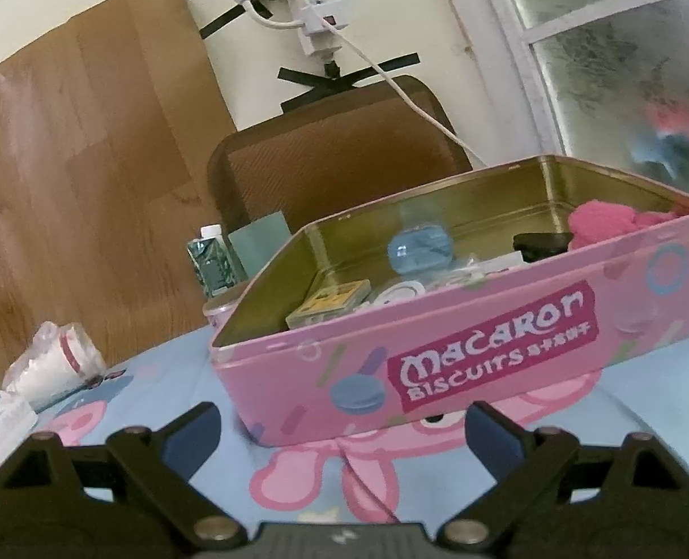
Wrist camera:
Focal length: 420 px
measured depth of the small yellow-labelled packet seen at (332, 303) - 348 mm
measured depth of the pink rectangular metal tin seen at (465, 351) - 192 mm
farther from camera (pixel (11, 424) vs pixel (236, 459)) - pixel (11, 424)
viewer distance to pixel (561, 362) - 188 mm
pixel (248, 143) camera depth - 554 mm
